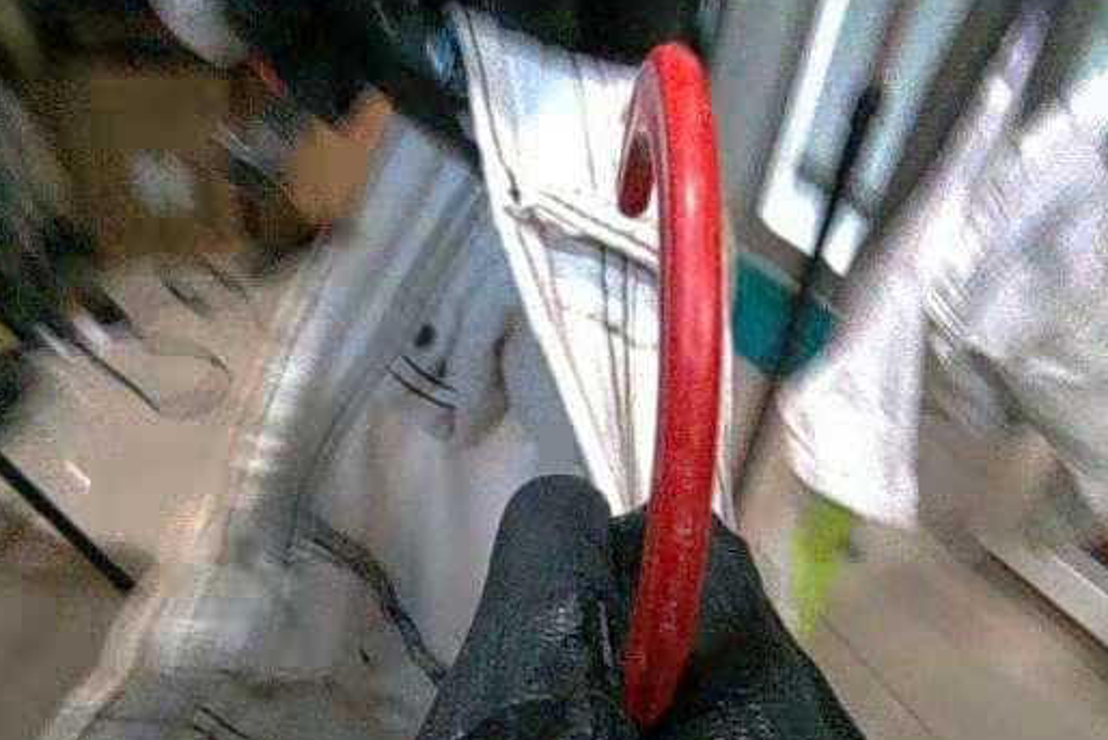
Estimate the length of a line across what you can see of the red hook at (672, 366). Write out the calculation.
True size ≈ 4.9 cm
Edges: (670, 44), (676, 691)
Apparent size = √((676 − 670)² + (691 − 44)²) = 647 px
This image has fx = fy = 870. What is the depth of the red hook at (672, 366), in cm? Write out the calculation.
Distance = focal length × true size ÷ apparent size = 870 × 4.9 ÷ 647 = 6.6 cm
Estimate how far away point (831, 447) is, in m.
0.590
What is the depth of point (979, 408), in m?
0.548
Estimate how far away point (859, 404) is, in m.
0.574
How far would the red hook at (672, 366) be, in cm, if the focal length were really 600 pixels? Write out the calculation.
Distance = focal length × true size ÷ apparent size = 600 × 4.9 ÷ 647 = 4.5 cm
